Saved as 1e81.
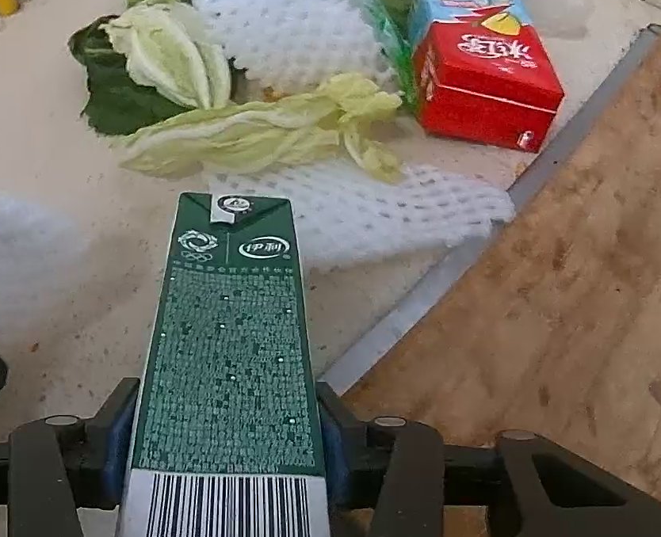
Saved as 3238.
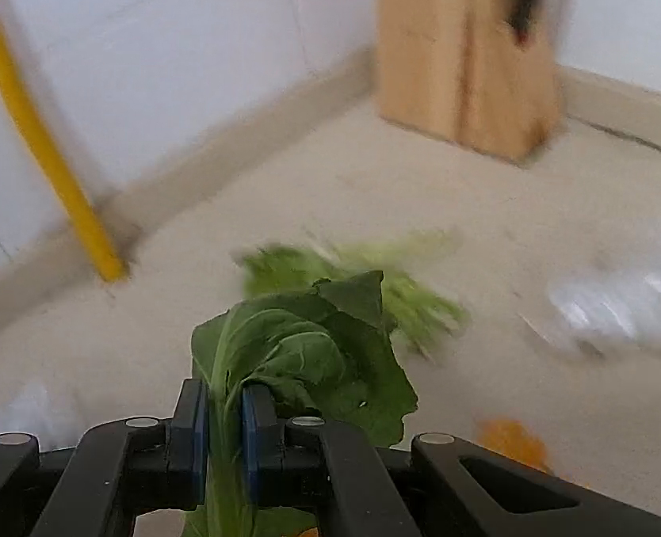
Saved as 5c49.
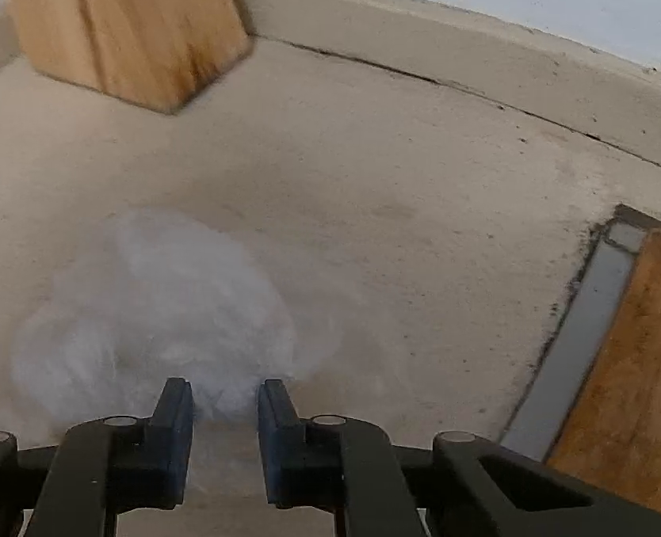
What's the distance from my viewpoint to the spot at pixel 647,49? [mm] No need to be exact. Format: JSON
{"result_mm": 238}
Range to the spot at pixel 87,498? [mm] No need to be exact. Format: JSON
{"result_mm": 67}
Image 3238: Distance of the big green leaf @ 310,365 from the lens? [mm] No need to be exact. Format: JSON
{"result_mm": 137}
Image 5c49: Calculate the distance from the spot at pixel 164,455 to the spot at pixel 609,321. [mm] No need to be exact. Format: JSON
{"result_mm": 173}
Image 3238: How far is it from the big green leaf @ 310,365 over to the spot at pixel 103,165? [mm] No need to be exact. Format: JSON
{"result_mm": 366}
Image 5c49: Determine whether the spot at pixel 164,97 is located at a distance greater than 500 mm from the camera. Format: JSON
{"result": false}
